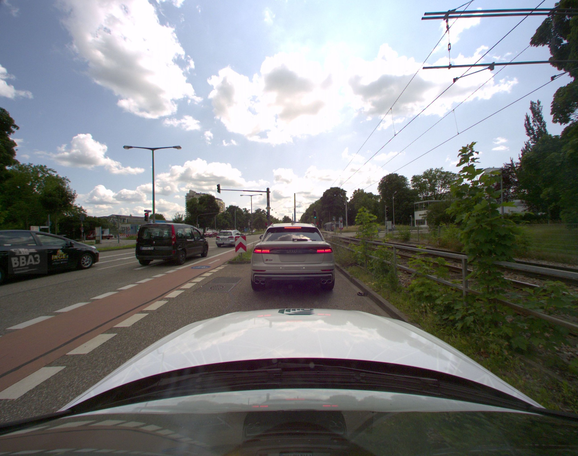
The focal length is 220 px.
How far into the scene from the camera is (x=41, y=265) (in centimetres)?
691

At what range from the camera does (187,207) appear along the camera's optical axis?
5790cm

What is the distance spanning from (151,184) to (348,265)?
2232 centimetres

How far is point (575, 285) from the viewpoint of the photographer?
524 centimetres

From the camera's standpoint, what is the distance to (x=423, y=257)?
4189mm

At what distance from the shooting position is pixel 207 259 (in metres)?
10.9

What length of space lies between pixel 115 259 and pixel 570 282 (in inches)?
673

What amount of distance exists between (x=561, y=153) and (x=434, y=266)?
1201 cm

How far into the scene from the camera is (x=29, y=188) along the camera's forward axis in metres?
46.1

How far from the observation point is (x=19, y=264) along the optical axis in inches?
250

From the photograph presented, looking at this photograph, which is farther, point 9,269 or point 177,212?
point 177,212

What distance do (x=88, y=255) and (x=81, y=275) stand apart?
1.72 m

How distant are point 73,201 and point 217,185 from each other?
56.6 feet

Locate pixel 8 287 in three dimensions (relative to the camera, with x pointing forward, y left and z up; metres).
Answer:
(5.82, 7.66, -1.61)

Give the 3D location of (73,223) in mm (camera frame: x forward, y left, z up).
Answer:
(53417, 54124, 831)

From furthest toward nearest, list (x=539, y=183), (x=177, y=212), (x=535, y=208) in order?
(x=177, y=212) → (x=535, y=208) → (x=539, y=183)

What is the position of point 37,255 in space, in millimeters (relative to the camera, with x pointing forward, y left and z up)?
(6798, 8044, -894)

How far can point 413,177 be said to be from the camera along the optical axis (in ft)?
230

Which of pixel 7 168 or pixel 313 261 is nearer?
pixel 313 261

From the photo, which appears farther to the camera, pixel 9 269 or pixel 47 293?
pixel 9 269

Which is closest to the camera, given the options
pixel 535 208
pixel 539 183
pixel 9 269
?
pixel 9 269

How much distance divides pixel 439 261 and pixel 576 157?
11.7 meters

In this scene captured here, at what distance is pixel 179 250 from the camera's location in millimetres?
9095
